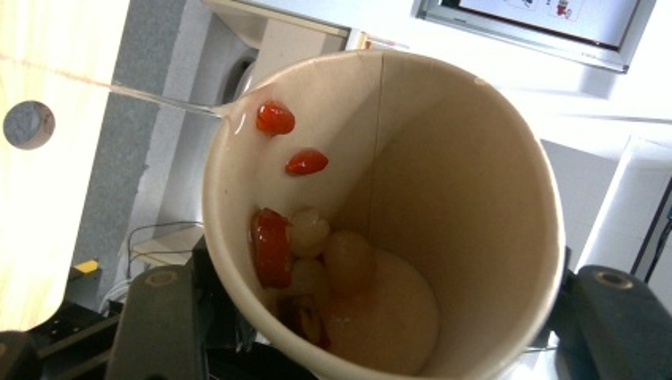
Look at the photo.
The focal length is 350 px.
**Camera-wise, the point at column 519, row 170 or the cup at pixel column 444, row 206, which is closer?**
the point at column 519, row 170

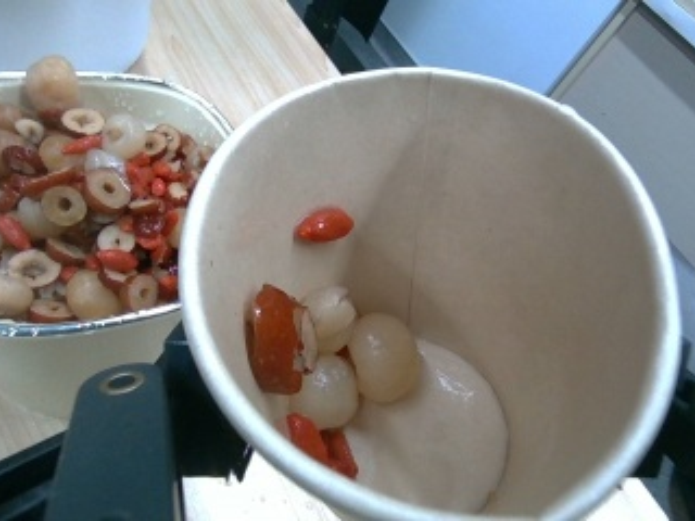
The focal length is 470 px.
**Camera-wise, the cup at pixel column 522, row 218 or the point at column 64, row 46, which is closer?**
the cup at pixel column 522, row 218

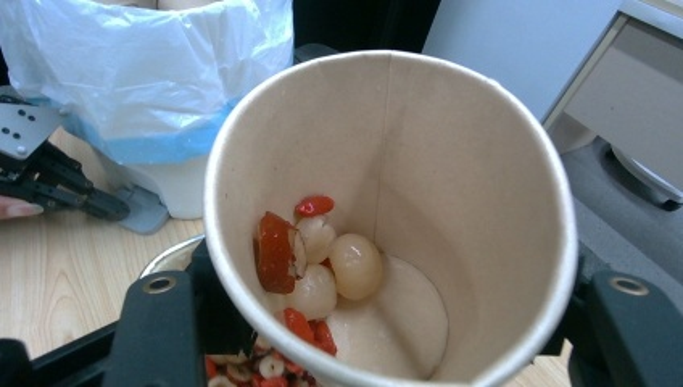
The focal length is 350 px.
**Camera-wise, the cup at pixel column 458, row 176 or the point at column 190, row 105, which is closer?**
the cup at pixel column 458, row 176

